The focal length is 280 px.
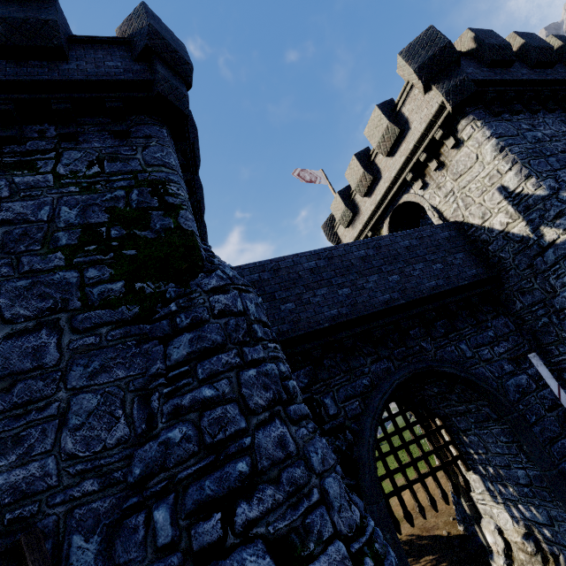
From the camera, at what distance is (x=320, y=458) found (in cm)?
392

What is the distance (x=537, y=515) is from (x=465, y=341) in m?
5.12

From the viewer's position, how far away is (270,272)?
8508 mm

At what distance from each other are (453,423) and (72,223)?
12.8m

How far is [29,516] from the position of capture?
3.16 m

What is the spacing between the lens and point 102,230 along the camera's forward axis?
5.05 m

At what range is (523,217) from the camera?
902 centimetres

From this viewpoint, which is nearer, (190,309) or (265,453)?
(265,453)

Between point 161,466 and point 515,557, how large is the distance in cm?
1234

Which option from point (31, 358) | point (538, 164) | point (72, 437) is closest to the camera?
point (72, 437)

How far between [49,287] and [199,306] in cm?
229

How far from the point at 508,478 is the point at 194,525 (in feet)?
34.0

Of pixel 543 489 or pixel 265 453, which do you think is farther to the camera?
pixel 543 489

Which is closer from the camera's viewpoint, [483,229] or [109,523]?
[109,523]

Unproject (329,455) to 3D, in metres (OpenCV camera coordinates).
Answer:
(0.70, 2.59, 4.26)

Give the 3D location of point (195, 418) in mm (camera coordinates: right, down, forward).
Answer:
(-1137, 1773, 3695)

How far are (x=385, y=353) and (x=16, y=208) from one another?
896cm

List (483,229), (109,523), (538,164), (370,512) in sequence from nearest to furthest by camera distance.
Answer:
(109,523) → (370,512) → (538,164) → (483,229)

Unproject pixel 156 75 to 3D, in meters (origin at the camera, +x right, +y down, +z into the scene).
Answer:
(-2.96, -4.83, 6.59)

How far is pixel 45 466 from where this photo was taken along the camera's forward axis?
11.1 ft

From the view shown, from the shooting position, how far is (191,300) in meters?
4.69

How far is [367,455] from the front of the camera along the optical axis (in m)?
6.80

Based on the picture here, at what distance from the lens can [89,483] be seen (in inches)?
133
